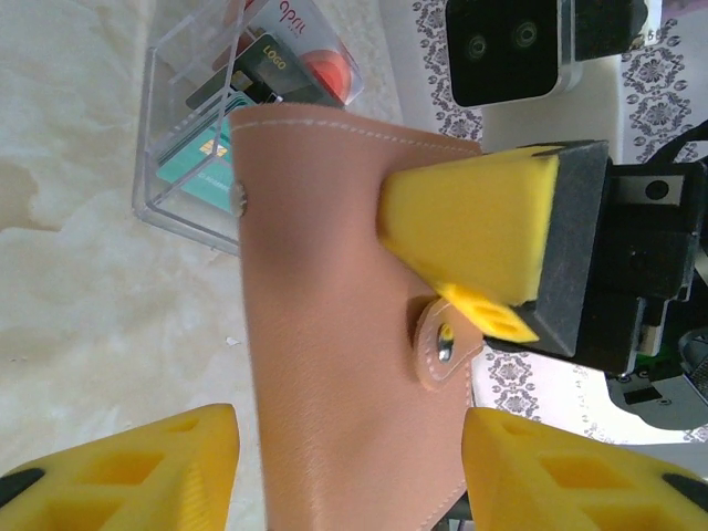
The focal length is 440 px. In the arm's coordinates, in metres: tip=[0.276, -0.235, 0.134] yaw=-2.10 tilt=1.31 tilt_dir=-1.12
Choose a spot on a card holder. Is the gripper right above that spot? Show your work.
Card holder: pixel (332, 331)
Spot straight below the gripper: (350, 427)
Error right in the picture ~ -0.016 m
Error up in the picture ~ 0.016 m
Picture right, in the arm's axes = (cos(yaw), sin(yaw)) = (cos(-2.10), sin(-2.10)) = (-0.505, -0.863)
Picture up, in the arm's axes = (-sin(yaw), cos(yaw)) = (0.863, -0.505)
Move = error right * picture right + error up * picture up = -0.016 * (-0.505, -0.863) + 0.016 * (0.863, -0.505) = (0.022, 0.006) m
New position = tip + move = (0.276, -0.235) + (0.022, 0.006) = (0.298, -0.229) m
Length of the move = sqrt(0.022**2 + 0.006**2) = 0.023 m
Lined up (within 0.02 m)? 0.023 >= 0.02, so no
